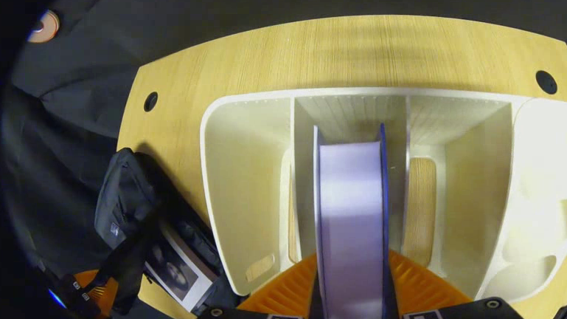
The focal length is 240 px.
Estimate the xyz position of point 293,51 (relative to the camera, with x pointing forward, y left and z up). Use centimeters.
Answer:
(36.7, -0.8, 20.8)

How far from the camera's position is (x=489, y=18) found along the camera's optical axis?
0.655ft

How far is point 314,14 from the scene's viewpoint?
324 millimetres

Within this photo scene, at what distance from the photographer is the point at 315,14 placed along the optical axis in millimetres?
324

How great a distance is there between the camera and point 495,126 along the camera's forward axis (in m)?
0.125

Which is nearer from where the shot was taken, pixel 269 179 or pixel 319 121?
pixel 319 121

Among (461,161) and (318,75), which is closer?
(461,161)

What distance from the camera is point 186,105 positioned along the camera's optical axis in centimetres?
45.1

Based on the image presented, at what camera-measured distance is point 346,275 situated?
106 millimetres

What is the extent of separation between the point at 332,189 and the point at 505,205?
0.132 m

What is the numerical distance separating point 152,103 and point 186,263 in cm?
40.9

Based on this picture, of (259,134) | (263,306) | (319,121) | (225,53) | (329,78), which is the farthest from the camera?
(225,53)

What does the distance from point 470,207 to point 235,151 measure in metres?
0.248

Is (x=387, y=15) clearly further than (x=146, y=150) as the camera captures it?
No

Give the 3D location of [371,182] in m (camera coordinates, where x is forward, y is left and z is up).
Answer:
(0.114, -0.045, -0.013)

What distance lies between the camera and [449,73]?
263mm

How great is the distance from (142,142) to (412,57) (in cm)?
59.1

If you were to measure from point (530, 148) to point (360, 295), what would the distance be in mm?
159

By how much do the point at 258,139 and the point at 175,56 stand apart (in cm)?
43.3

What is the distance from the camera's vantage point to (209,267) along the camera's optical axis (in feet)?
1.168

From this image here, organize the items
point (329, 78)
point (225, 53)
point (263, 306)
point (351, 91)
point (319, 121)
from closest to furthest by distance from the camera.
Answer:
point (263, 306)
point (351, 91)
point (319, 121)
point (329, 78)
point (225, 53)

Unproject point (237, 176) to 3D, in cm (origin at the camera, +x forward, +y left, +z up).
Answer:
(23.9, 4.8, -2.0)

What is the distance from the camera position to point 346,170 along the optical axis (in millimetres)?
119
